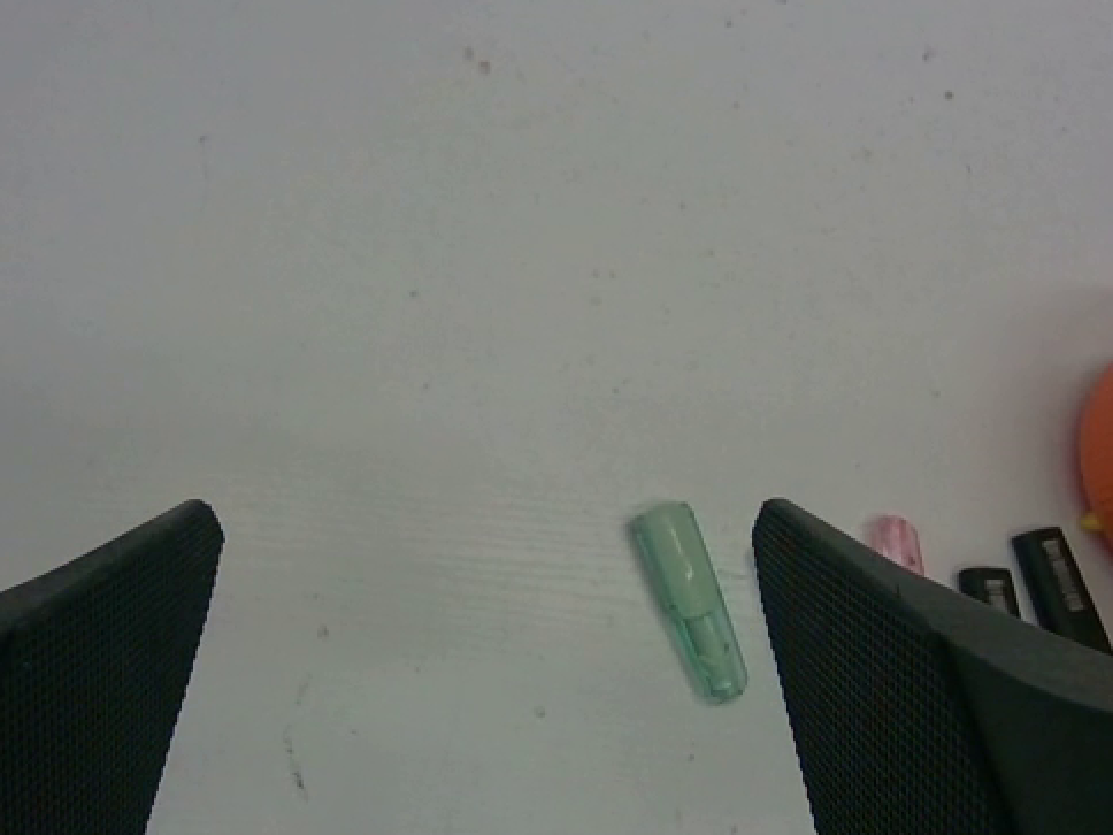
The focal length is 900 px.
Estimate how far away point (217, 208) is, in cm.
40.9
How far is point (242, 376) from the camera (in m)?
0.387
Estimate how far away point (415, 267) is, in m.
0.415
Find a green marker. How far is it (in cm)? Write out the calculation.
Pixel: (665, 534)
Edge pixels: (656, 506), (729, 698)
Apparent size = sqrt((729 - 656)^2 + (698 - 506)^2) = 205 px
True size ≈ 8.4 cm
Depth = focal length * true size / apparent size = 900 * 8.4 / 205 = 36.9 cm
